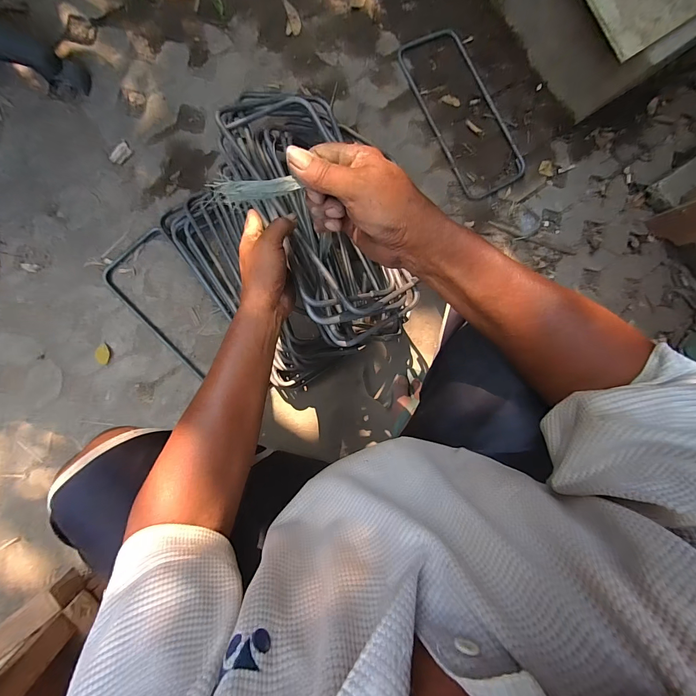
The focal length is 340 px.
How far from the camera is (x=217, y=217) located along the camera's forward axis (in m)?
0.579

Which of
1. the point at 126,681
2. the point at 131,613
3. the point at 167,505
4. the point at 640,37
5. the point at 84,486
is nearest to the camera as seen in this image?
the point at 126,681

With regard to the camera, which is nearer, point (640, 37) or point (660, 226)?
point (640, 37)

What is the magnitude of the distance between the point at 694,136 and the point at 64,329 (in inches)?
52.58

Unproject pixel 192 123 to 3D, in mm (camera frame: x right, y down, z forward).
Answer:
(-289, -416, 629)

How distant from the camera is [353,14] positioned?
666mm

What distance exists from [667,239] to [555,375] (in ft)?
2.354

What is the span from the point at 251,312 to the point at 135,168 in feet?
1.590

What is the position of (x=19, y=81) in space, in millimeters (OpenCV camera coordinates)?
(-573, -465, 591)

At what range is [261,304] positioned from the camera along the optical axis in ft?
1.212

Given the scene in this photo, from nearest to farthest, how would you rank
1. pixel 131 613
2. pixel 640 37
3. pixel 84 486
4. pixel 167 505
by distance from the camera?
pixel 131 613, pixel 167 505, pixel 84 486, pixel 640 37

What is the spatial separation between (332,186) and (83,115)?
642mm

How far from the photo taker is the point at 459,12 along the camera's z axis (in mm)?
694

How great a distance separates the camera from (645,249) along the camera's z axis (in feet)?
2.465

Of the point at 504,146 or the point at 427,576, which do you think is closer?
the point at 427,576

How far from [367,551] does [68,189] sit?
769 millimetres

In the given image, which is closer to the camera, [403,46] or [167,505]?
[167,505]

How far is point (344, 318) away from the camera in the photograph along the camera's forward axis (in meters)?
0.450

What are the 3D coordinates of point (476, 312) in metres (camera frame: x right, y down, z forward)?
(0.113, -0.031, 0.299)

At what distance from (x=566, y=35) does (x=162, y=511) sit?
96.7cm

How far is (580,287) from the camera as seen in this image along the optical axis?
74.1cm

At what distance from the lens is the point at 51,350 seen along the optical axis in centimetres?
61.0

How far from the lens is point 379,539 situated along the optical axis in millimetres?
257
